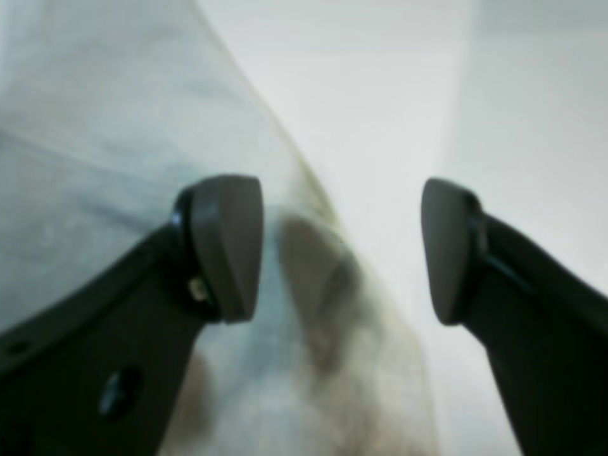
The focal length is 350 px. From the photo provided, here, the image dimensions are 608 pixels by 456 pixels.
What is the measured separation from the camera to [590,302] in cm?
5.6

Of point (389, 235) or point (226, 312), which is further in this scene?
point (389, 235)

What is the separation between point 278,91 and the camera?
0.535 ft

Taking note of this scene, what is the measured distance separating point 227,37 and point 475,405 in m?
0.203

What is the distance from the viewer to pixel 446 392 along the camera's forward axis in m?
0.149

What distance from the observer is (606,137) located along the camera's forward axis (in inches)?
6.18

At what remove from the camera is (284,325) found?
0.138 metres

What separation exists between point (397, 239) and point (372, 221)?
0.047ft

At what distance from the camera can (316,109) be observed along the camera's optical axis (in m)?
0.162

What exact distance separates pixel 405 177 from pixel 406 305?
59 millimetres

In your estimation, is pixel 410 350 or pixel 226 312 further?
pixel 410 350

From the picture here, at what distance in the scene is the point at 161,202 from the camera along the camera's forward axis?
144 millimetres

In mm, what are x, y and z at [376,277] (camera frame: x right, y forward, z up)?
(32, 151, -22)

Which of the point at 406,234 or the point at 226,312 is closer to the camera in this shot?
the point at 226,312

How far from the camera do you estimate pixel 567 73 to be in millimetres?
161

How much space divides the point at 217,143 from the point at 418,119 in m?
0.092

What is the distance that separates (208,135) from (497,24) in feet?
0.494

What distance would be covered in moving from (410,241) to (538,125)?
0.285 feet

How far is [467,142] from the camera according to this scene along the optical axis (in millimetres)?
159

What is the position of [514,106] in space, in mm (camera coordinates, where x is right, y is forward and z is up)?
(103, 160, 60)

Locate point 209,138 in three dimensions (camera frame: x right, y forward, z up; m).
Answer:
(-0.038, 0.147, 0.036)
